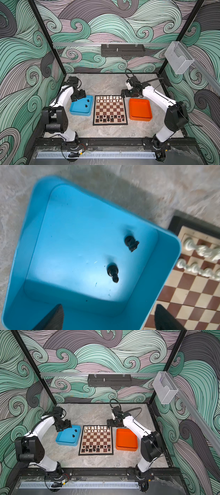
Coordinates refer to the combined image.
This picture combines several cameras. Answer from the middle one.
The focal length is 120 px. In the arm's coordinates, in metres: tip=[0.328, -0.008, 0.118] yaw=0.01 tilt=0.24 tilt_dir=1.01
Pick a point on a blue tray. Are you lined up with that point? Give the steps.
Blue tray: at (70, 233)
Spot straight below the gripper: (99, 256)
Error right in the picture ≈ -0.044 m
Error up in the picture ≈ 0.037 m
Picture right, in the arm's axes = (cos(yaw), sin(yaw)) = (cos(0.01), sin(0.01)) = (1.000, 0.010)
Picture up, in the arm's axes = (-sin(yaw), cos(yaw)) = (-0.010, 1.000)
Move = error right × picture right + error up × picture up = -0.044 × (1.000, 0.010) + 0.037 × (-0.010, 1.000) = (-0.044, 0.037) m
Target = tip + move = (0.328, -0.008) + (-0.044, 0.037) = (0.284, 0.029) m
Distance to move = √((-0.044)² + 0.037²) = 0.057 m
Lined up (within 0.02 m)? 0.057 ≥ 0.02, so no
